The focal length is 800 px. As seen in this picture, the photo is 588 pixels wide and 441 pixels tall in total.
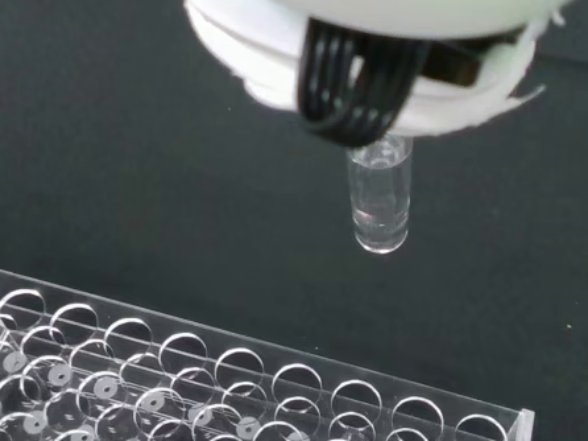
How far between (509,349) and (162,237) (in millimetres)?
189

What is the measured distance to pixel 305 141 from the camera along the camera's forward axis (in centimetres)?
47.2

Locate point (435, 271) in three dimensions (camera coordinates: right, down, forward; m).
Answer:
(0.074, 0.027, 0.422)

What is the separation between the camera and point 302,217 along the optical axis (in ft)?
1.45

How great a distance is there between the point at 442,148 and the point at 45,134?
0.23 m

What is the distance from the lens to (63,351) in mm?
392

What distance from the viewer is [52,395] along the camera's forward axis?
38.1 cm

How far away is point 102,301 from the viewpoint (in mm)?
336

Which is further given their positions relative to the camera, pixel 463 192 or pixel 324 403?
pixel 463 192

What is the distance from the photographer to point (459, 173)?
0.46 metres

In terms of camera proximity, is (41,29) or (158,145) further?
(41,29)

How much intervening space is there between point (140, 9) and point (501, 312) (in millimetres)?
306

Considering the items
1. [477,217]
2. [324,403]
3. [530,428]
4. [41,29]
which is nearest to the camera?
[530,428]

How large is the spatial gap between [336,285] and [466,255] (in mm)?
71

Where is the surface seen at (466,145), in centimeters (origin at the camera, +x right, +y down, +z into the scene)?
(10.0, -4.3, 47.0)

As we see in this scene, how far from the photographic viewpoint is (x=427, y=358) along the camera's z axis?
39.4 cm

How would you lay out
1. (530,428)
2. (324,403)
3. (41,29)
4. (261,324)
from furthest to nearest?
(41,29), (261,324), (324,403), (530,428)

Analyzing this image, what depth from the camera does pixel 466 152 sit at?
46.8 cm

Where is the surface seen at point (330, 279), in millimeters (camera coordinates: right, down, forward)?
(19, 31, 420)

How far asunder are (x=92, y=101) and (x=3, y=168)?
0.07 m

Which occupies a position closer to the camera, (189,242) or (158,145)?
(189,242)

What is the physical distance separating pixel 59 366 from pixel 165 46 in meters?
0.22

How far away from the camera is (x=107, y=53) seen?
51.3 centimetres
